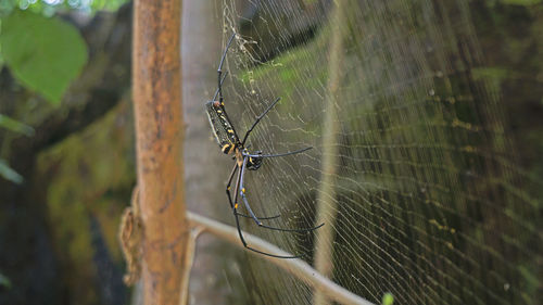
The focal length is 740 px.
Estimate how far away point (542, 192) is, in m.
0.231
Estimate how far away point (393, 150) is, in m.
0.285
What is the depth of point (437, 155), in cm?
26.2
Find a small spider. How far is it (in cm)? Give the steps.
Pixel: (242, 157)
Opposite edges: (231, 36), (273, 255)
Size in pixels = sqrt((273 - 231)**2 + (255 - 36)**2) = 223 px
Physical size ~ 11.5 cm
Depth = focal length * physical size / size in pixels = 740 * 11.5 / 223 = 38.2 cm
